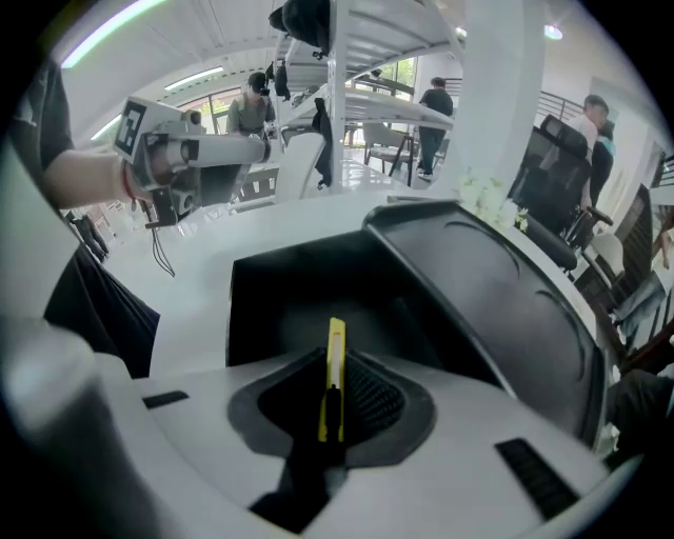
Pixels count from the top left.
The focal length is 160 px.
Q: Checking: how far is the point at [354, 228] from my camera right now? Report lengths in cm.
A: ~25.5 cm.
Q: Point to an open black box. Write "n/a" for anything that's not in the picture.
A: [283, 300]
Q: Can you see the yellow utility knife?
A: Yes.
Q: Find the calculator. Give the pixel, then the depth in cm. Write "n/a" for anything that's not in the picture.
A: n/a
